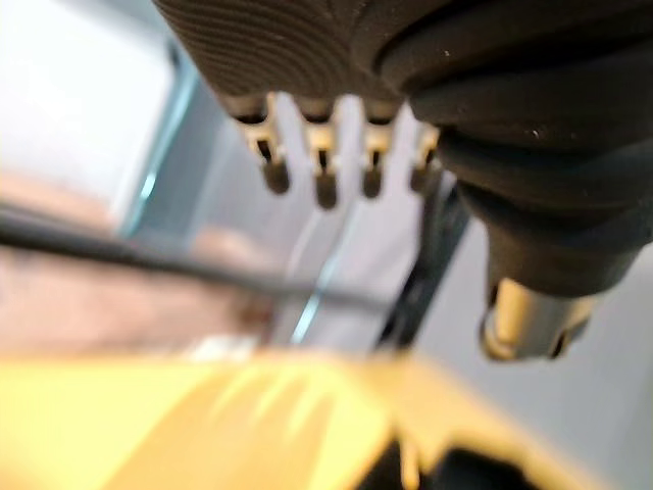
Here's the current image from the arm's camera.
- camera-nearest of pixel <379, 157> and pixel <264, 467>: pixel <264, 467>
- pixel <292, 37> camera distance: 6.8 centimeters
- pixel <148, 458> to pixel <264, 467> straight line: 4.9 centimeters
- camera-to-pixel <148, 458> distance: 12.4 centimeters
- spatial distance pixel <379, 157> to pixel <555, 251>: 12.0 centimeters
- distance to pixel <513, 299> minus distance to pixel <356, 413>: -7.9 centimeters
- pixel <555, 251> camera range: 6.0 centimeters
